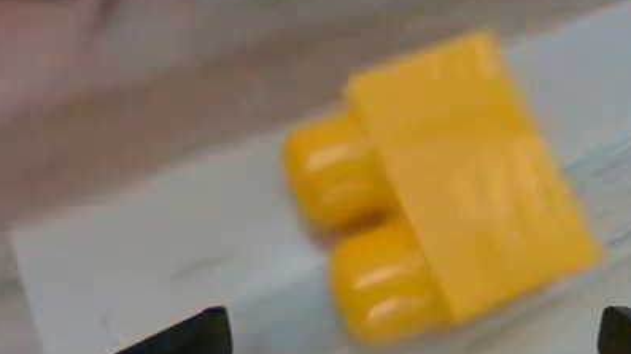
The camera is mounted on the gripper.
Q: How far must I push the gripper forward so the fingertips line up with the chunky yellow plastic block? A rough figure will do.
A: 3 centimeters
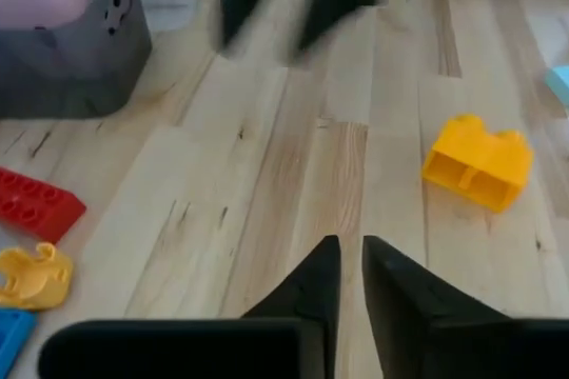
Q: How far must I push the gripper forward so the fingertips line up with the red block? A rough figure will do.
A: 10 centimeters
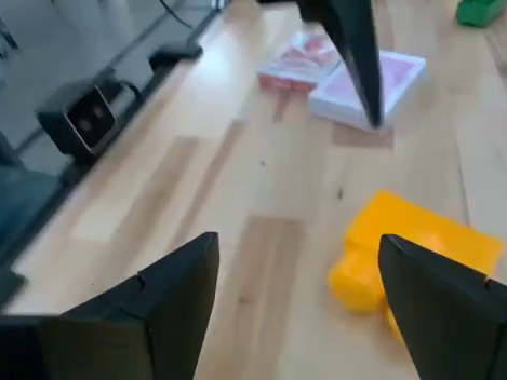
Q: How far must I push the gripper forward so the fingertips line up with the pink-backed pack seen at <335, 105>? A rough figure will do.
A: 19 centimeters
